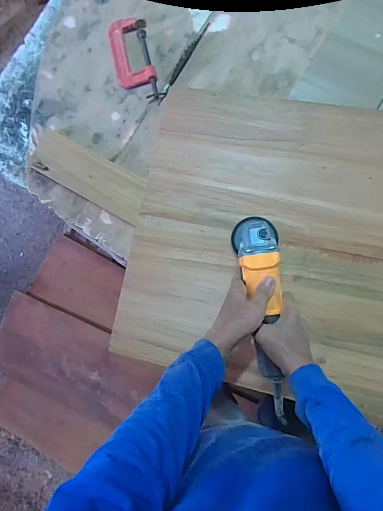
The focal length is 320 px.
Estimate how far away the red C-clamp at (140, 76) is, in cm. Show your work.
Endpoints: (126, 18), (150, 101)
Real size: about 19.7 cm
Size in pixels = sqrt((150 - 126)^2 + (101 - 18)^2) = 86 px
Depth = focal length * real size / size in pixels = 320 * 19.7 / 86 = 73.3 cm
